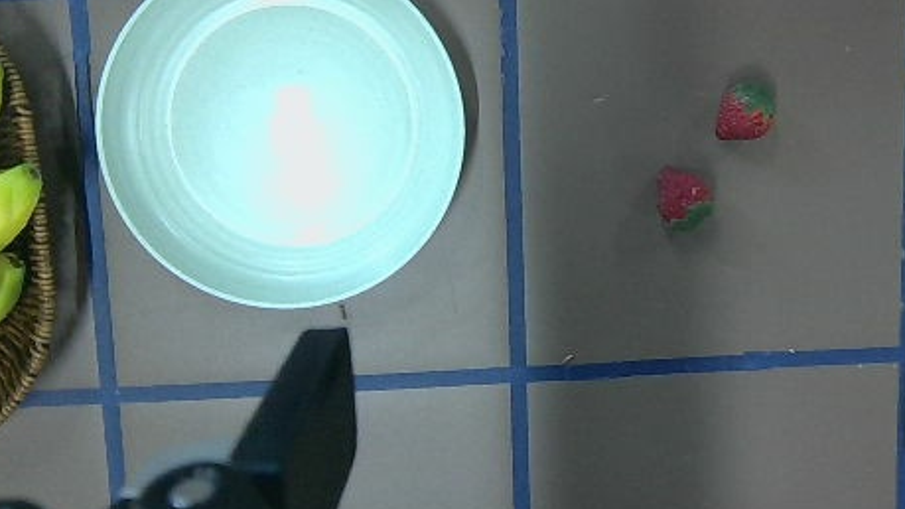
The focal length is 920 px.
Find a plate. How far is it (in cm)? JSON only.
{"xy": [280, 125], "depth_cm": 51.6}
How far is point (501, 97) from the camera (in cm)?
52.9
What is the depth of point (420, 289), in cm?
53.9
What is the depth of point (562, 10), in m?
0.526
